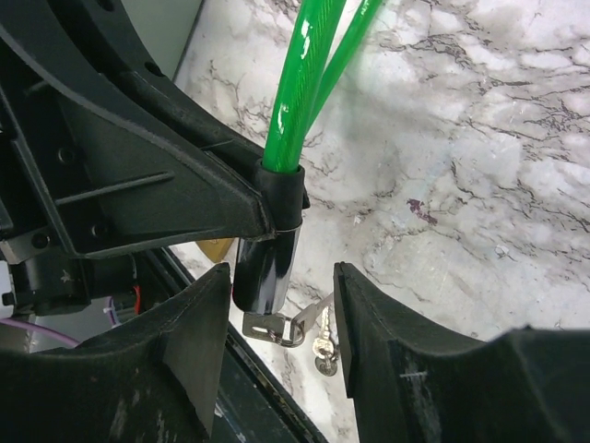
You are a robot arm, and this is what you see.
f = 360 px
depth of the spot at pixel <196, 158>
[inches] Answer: about 4.6 in
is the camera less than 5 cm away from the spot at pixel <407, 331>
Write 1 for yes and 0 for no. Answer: 0
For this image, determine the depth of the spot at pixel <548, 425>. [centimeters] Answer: about 3.1 cm
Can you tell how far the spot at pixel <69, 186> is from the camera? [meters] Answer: about 0.134 m
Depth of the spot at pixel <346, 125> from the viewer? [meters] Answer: about 0.282 m
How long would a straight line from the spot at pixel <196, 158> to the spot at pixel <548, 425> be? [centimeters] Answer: about 10.9 cm
